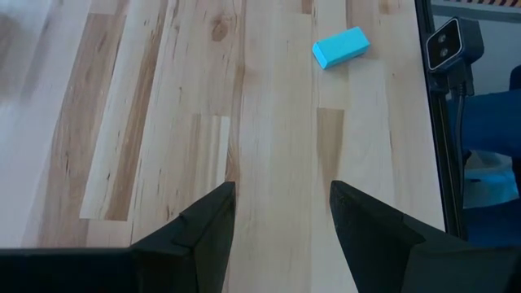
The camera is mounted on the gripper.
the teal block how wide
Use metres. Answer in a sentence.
Edge to edge, the teal block spans 0.031 m.

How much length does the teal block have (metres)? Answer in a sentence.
The object referred to as the teal block is roughly 0.064 m long.

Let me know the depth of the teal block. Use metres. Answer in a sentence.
The range from the camera to the teal block is 0.302 m.

